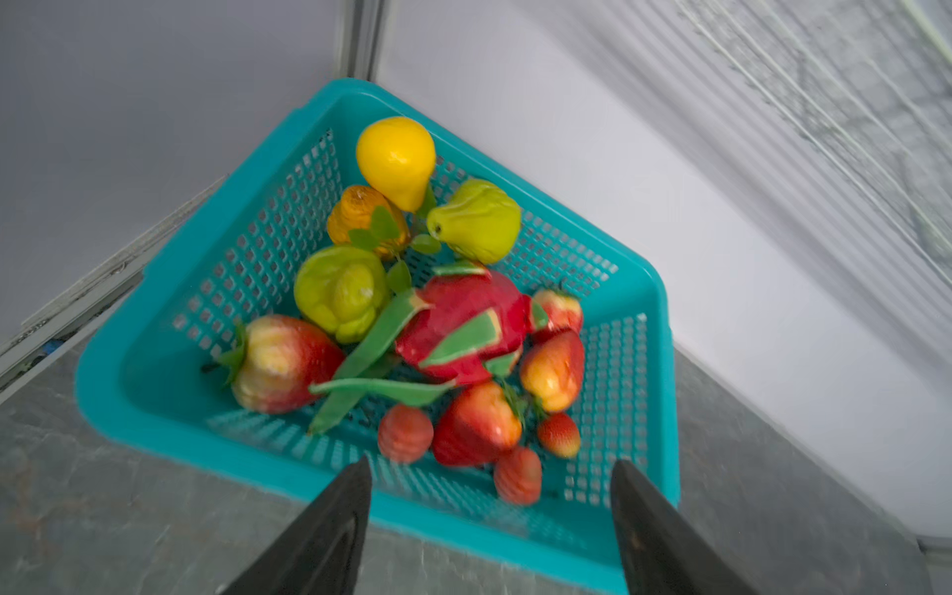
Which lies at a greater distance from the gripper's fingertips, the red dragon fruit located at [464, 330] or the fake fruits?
the fake fruits
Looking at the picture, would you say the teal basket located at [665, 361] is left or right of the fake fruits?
right
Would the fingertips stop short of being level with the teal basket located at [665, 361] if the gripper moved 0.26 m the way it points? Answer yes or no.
no
